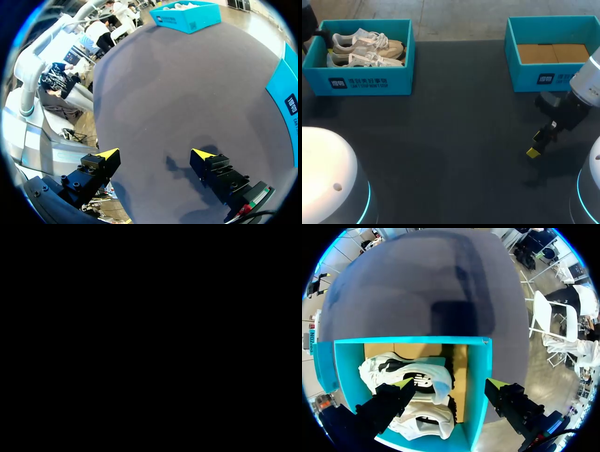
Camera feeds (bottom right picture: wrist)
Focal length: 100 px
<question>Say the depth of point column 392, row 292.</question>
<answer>Approximately 25.9 centimetres.</answer>
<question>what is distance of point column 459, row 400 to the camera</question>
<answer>Roughly 26.1 centimetres from the viewpoint.</answer>
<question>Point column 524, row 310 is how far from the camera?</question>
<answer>About 27.0 centimetres from the camera.</answer>
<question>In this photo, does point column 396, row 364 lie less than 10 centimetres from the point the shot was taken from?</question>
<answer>no</answer>
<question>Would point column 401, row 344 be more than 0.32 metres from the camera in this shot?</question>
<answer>no</answer>
